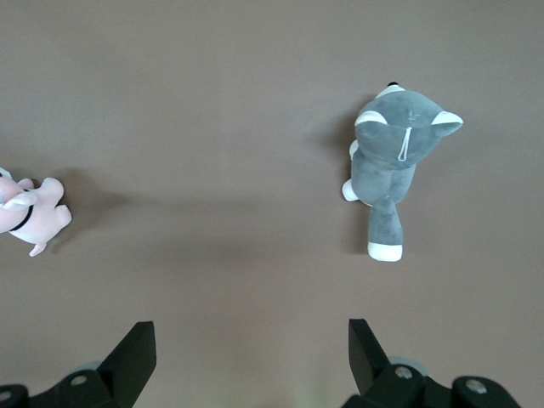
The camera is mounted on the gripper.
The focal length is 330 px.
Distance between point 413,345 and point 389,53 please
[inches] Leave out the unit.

21.8

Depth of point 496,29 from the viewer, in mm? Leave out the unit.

552

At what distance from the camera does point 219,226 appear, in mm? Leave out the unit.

626

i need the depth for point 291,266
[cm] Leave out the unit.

63.4

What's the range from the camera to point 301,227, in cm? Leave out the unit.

62.0

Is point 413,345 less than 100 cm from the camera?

yes

